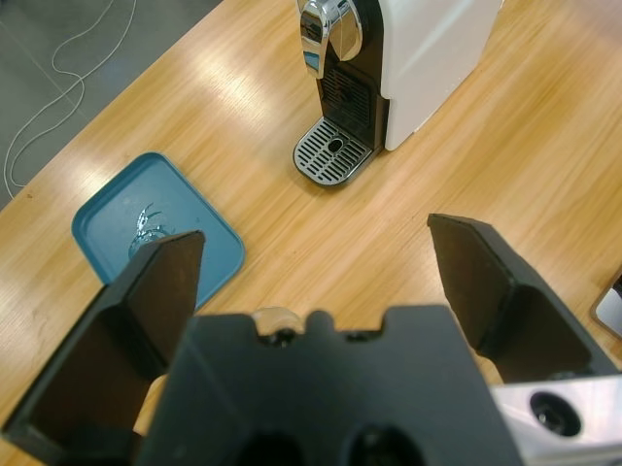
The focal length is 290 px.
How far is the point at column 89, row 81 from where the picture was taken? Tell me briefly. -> Maybe 63.2 in.
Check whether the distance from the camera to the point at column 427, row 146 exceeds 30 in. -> No
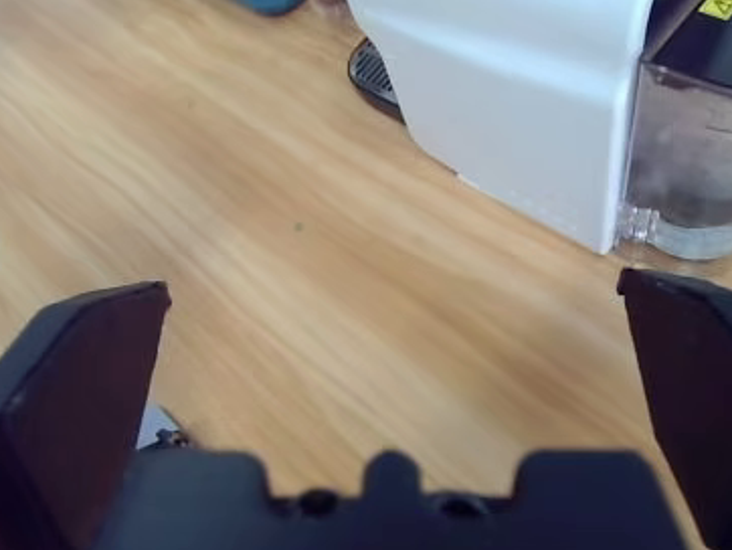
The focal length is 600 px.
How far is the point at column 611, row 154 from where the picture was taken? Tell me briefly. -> Maybe 11.6 in.
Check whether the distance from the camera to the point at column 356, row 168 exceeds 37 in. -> No
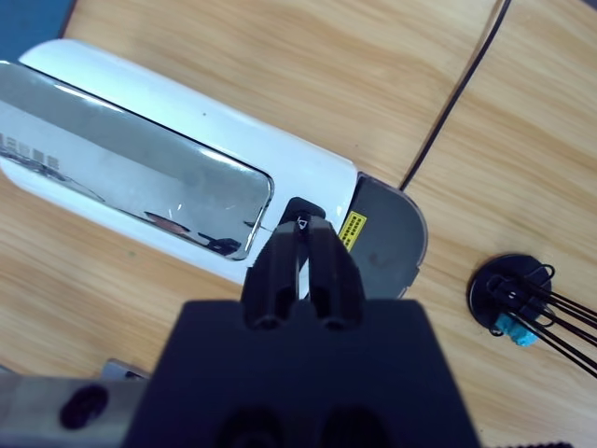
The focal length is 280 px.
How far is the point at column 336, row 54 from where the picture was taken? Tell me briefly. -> Maybe 12.8 in.
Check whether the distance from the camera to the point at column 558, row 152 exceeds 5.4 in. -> Yes
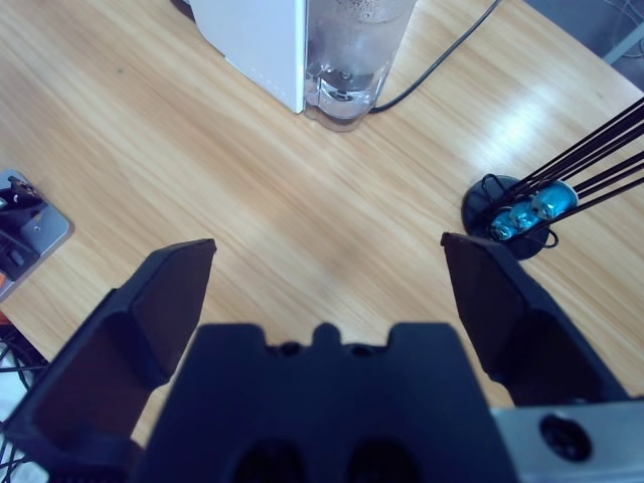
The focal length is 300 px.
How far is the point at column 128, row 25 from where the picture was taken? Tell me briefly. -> Maybe 15.1 in.
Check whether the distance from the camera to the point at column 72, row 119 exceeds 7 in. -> Yes
